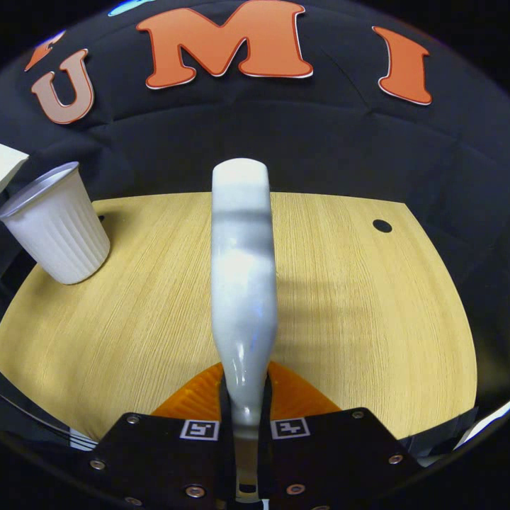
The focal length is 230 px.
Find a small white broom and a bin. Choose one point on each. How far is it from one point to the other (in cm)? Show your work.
Small white broom: at (243, 269), depth ≈ 11.7 cm
Bin: at (55, 223), depth ≈ 27.5 cm
Difference in the image plane ≈ 30.6 cm
Depth difference = 27.5 − 11.7 = 15.8 cm
Total distance = √(difference in the image plane² + depth difference²) = √(30.6² + 15.8²) = 34.4 cm
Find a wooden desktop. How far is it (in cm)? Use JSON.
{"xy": [349, 319], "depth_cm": 28.8}
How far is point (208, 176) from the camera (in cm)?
54.2
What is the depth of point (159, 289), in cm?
35.0
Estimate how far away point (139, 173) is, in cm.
54.8
